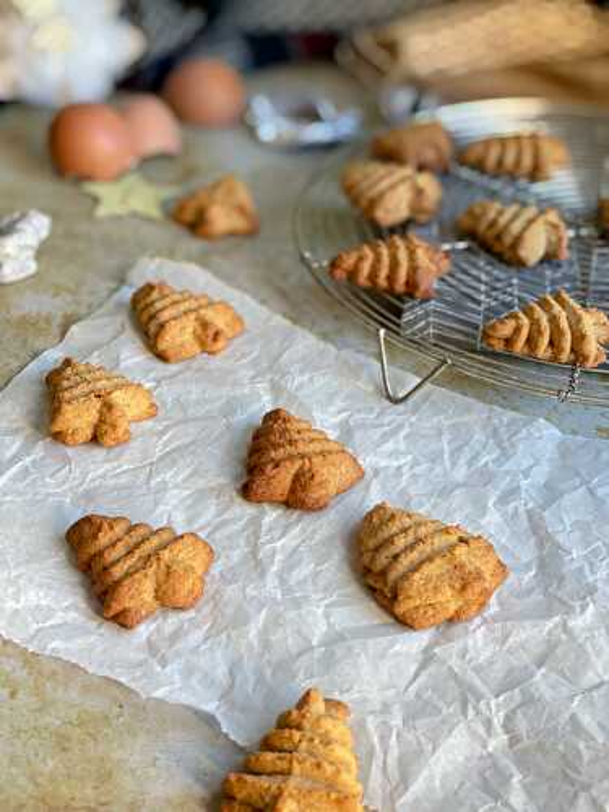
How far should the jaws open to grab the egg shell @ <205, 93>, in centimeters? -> ~4.2 centimeters
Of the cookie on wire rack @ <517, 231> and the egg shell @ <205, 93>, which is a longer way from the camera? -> the egg shell
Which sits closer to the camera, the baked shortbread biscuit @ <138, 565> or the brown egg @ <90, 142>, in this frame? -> the baked shortbread biscuit
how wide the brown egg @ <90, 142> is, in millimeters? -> ~45 millimeters
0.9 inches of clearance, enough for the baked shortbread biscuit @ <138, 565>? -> nope
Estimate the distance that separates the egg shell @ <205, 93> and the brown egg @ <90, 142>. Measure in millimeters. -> ~107 millimeters
